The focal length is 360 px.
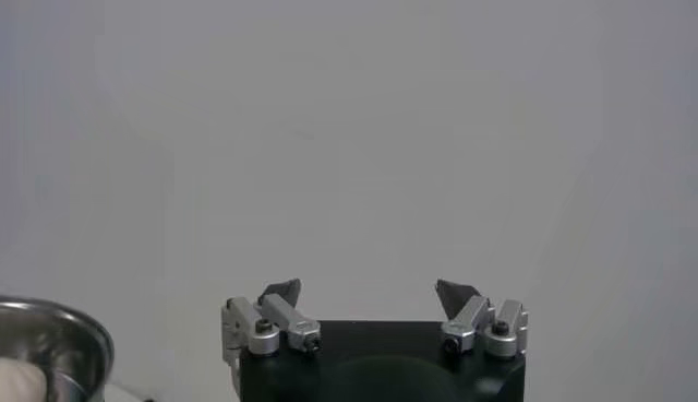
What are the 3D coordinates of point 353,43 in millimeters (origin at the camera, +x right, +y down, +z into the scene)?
(1, -194, 433)

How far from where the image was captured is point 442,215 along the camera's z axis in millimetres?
412

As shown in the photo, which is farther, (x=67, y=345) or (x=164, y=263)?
(x=164, y=263)

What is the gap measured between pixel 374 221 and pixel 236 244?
207 mm

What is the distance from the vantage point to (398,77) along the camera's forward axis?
0.416m

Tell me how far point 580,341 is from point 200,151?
533 mm

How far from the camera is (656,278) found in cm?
35.2

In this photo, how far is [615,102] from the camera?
0.349m

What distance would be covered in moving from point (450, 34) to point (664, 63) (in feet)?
0.663

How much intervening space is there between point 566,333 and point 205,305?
18.69 inches

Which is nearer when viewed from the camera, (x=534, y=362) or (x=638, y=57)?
(x=638, y=57)

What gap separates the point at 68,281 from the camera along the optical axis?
0.633 metres

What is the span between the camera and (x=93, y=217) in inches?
23.67

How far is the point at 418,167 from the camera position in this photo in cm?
41.6

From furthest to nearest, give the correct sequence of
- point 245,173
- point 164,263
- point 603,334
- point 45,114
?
point 45,114, point 164,263, point 245,173, point 603,334

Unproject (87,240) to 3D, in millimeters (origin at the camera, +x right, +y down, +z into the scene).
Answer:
(-459, 66, 613)

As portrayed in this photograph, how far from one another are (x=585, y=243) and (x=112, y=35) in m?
0.716

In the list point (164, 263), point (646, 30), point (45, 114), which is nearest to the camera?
point (646, 30)

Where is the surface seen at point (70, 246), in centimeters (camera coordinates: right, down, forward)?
(-50.2, 7.7, 62.9)

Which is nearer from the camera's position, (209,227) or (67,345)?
(67,345)

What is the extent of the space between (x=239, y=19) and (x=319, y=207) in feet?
0.919

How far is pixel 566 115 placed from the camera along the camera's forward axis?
36.3cm

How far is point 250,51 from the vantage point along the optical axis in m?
0.480
